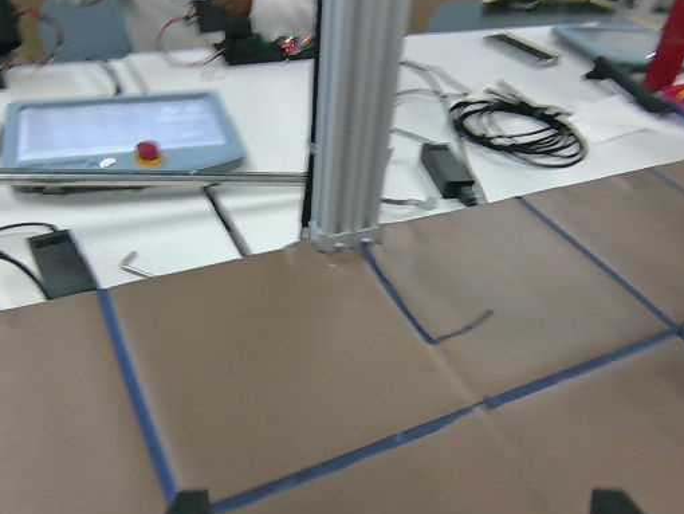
Under 100 cm from the camera, the surface at x=506, y=436?
(1) No
(2) Yes
(2)

How far off is the surface at x=118, y=218 from whoever took this picture?
(1) 74.7 cm
(2) 161.1 cm
(1)

Which of the two, the surface at x=614, y=330 or the surface at x=601, y=126, is further from the camera?
(1) the surface at x=614, y=330
(2) the surface at x=601, y=126
(2)

Not the pixel distance, the real one: how far is the surface at x=224, y=456 from the surface at x=506, y=436?
(1) 30.3 cm
(2) 42.9 cm
(3) 21.5 cm
(3)

closer to camera: the surface at x=649, y=81 or the surface at x=224, y=456?
(1) the surface at x=649, y=81
(2) the surface at x=224, y=456
(2)

Judging from the image, how far is the surface at x=614, y=330 from the surface at x=118, y=218?
(1) 83.7 cm
(2) 124.7 cm
(3) 56.1 cm
(4) 185.9 cm
(3)

Could you estimate how far the surface at x=525, y=89 is from the camera?
(1) 323.0 cm
(2) 197.5 cm
(3) 120.7 cm
(3)

